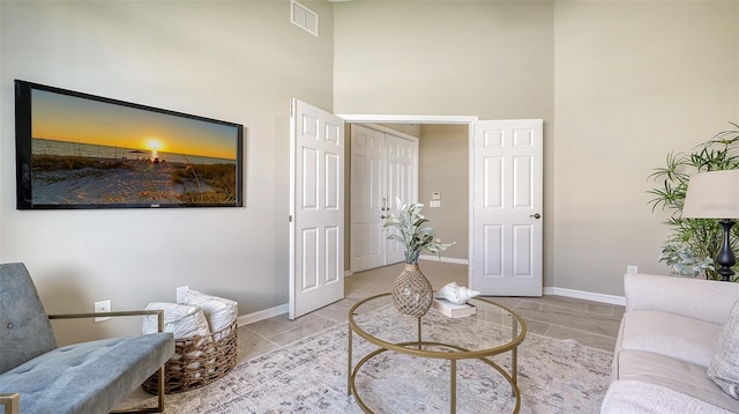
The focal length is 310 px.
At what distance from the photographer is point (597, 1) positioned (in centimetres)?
322

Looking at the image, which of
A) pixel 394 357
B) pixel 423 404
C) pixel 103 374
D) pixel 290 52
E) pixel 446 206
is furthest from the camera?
pixel 446 206

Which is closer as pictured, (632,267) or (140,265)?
(140,265)

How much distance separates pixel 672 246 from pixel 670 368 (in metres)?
1.73

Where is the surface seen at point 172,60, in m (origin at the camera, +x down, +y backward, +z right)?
(-1.03, -2.20, -1.39)

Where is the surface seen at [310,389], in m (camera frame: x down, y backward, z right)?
(0.99, -1.70, -0.32)

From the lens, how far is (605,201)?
3230mm

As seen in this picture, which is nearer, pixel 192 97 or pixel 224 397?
pixel 224 397

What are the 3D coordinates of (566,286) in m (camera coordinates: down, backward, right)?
(0.88, -3.47, 2.19)

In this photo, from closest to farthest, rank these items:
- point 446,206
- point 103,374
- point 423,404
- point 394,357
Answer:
1. point 103,374
2. point 423,404
3. point 394,357
4. point 446,206

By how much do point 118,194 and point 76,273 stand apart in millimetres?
507

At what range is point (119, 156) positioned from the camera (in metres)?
1.97

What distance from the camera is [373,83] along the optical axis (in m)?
3.35

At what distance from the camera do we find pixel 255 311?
107 inches

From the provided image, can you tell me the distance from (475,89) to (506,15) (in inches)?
34.4

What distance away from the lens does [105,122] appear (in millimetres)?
1917

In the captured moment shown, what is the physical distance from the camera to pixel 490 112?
3.46 meters

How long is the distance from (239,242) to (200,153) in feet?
2.52

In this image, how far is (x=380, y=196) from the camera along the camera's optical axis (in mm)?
5141

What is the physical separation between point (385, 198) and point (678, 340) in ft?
13.6

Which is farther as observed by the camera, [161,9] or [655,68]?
[655,68]

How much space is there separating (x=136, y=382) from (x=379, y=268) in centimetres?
398

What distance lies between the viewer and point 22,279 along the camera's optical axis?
4.61 feet
